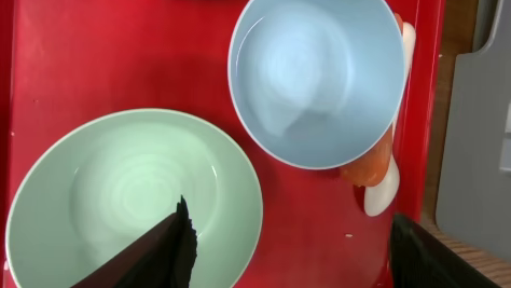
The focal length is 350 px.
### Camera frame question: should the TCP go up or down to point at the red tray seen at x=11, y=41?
Up

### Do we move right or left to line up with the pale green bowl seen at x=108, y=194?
Left

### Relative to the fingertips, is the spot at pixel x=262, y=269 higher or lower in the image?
Lower

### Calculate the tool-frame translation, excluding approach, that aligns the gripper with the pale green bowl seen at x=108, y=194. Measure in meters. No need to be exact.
Left: 0.11 m, down: 0.07 m

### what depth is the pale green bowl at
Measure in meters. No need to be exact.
0.21 m

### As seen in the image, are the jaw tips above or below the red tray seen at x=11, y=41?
Below

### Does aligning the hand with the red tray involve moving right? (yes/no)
No

